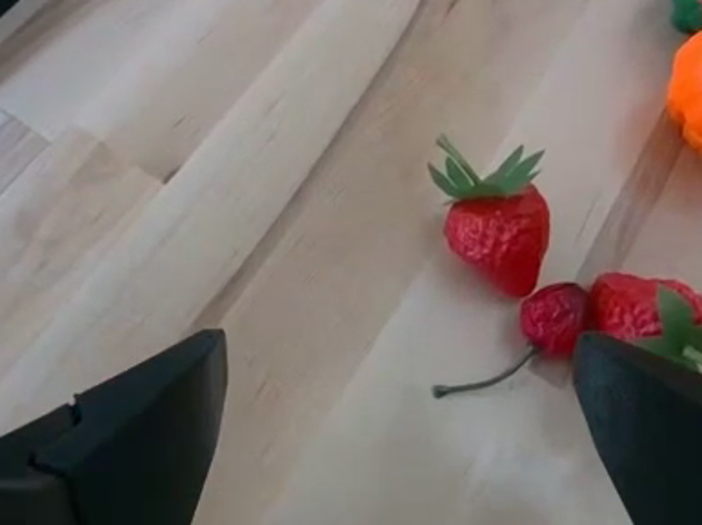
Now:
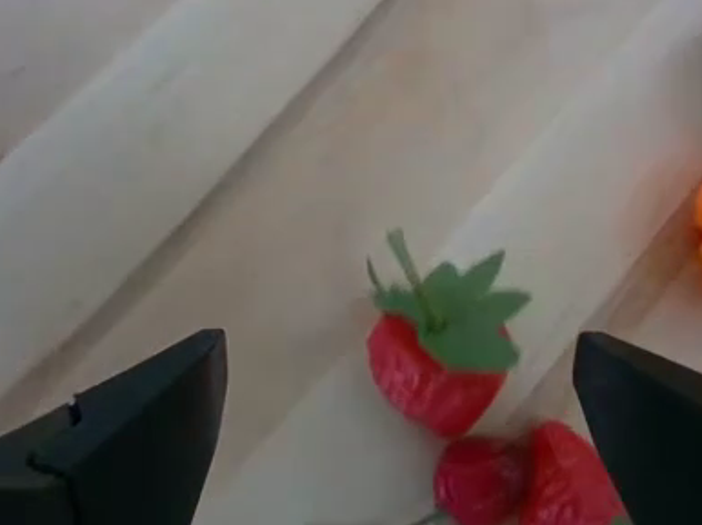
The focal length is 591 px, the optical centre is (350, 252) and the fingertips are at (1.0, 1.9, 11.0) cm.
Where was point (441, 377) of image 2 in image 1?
[497, 212]
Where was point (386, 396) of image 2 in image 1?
[465, 256]
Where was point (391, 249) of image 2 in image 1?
[441, 148]
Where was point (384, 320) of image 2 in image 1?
[450, 205]
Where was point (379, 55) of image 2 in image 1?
[409, 64]
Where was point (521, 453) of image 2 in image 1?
[584, 294]
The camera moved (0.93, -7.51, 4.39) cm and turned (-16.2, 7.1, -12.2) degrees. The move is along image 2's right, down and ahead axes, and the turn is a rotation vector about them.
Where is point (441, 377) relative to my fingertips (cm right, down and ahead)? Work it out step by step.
Same point in image 1: (497, 212)
Lens distortion: small
With the camera's turn undone = (497, 212) rotated by (16.2, -7.1, 12.2) degrees = (450, 67)
Disparity in y = 67 − 377 = -310 px
Pixels from centre = 67 − 252 = -185 px
Depth = (focal length × move down − pixels from centre × move ahead) ÷ disparity = (591 × (-7.51) − (-185) × 4.39) ÷ (-310) = (-4438.41 − (-812.15)) ÷ (-310) = -3626.26 ÷ (-310) = 11.7 cm
Right of the camera = (x − centre x) × depth ÷ focal length = (441 − 350) × 11.7 ÷ 591 = 1.8 cm
Down from the camera = (y − centre y) × depth ÷ focal length = (377 − 252) × 11.7 ÷ 591 = 2.5 cm
Offset = (right, down, depth) − fingertips = (1.8, 2.5, 11.7) − (1.0, 1.9, 11.0) = (0.8, 0.6, 0.7) cm
Is that point where the fingertips would close? maybe
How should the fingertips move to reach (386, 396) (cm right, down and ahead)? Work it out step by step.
Same point in image 1: (465, 256)
Lens distortion: small
With the camera's turn undone = (465, 256) rotated by (16.2, -7.1, 12.2) degrees = (408, 104)
Disparity in y = 104 − 396 = -292 px
Pixels from centre = 104 − 252 = -148 px
Depth = (focal length × move down − pixels from centre × move ahead) ÷ disparity = (591 × (-7.51) − (-148) × 4.39) ÷ (-292) = (-4438.41 − (-649.72)) ÷ (-292) = -3788.69 ÷ (-292) = 13.0 cm
Right of the camera = (x − centre x) × depth ÷ focal length = (386 − 350) × 13.0 ÷ 591 = 0.8 cm
Down from the camera = (y − centre y) × depth ÷ focal length = (396 − 252) × 13.0 ÷ 591 = 3.2 cm
Offset = (right, down, depth) − fingertips = (0.8, 3.2, 13.0) − (1.0, 1.9, 11.0) = (-0.2, 1.3, 2.0) cm
Is that point where the fingertips would close? no
